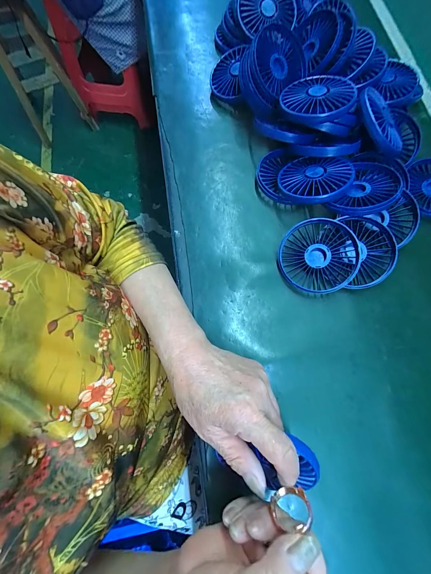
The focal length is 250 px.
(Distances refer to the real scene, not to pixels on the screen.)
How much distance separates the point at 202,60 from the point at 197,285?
398 mm

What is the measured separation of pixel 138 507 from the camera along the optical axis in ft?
1.229

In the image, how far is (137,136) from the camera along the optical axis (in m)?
1.174

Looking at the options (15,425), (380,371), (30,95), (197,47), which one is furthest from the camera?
(30,95)

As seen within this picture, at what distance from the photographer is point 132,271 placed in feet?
0.860

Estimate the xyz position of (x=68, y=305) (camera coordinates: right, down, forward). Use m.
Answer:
(-0.105, 0.013, 0.179)

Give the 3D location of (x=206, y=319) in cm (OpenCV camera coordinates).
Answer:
(-1.0, 3.8, 29.5)

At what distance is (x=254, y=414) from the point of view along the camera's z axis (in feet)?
0.588

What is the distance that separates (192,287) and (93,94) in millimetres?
1229

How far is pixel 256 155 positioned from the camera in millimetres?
358

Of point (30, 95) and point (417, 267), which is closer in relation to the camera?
point (417, 267)

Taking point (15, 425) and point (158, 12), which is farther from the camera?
point (158, 12)

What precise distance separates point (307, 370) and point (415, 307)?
0.155 m

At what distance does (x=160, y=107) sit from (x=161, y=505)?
615 millimetres

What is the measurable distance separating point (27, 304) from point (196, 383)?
5.06 inches

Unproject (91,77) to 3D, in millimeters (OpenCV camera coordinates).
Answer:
(-525, -887, 1061)

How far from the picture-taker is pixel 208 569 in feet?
0.570

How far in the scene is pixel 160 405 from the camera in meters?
0.301

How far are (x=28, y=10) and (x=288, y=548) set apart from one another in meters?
1.259

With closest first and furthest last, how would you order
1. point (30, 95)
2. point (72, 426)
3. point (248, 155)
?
1. point (72, 426)
2. point (248, 155)
3. point (30, 95)

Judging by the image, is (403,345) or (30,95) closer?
(403,345)

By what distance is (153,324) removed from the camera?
0.231 m

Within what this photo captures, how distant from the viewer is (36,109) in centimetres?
107.4
